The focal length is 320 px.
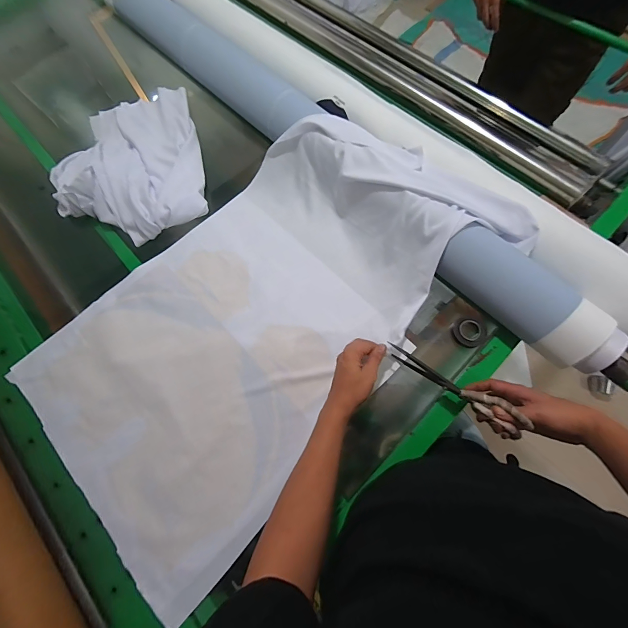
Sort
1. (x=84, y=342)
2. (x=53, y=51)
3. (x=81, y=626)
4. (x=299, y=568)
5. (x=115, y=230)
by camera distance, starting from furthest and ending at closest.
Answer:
1. (x=53, y=51)
2. (x=115, y=230)
3. (x=84, y=342)
4. (x=81, y=626)
5. (x=299, y=568)

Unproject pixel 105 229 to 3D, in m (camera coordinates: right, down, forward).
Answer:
(-0.465, -0.193, 0.728)

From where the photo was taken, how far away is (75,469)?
589 millimetres

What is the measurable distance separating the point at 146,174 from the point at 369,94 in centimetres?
53.0

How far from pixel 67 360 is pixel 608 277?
39.64 inches

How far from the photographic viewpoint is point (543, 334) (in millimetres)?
524

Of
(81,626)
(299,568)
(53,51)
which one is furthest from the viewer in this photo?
(53,51)

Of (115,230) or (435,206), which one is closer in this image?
(435,206)

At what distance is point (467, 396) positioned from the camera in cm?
50.3

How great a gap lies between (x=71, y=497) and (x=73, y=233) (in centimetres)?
84.9

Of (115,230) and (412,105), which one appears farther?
(412,105)

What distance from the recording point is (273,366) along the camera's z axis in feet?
2.018

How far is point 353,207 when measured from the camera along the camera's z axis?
648 millimetres

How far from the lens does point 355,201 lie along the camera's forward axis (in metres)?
0.640

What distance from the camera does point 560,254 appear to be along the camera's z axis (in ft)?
1.868

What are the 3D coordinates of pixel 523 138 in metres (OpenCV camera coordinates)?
(0.575, -0.482, 0.837)

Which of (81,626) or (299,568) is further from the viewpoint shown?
(81,626)

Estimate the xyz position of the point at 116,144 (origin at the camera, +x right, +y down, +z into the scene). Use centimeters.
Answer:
(-46.2, -39.9, 75.1)

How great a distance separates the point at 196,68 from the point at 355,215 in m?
0.566

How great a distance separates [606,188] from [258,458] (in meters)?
1.016

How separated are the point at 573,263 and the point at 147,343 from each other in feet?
2.674

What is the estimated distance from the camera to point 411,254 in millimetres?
596

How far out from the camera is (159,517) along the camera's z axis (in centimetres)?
56.0
